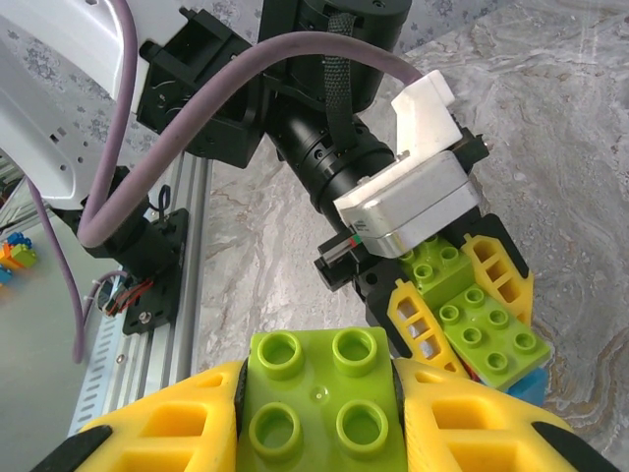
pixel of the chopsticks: not in the image
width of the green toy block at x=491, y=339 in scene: 0.033 m
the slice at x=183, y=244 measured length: not in the image
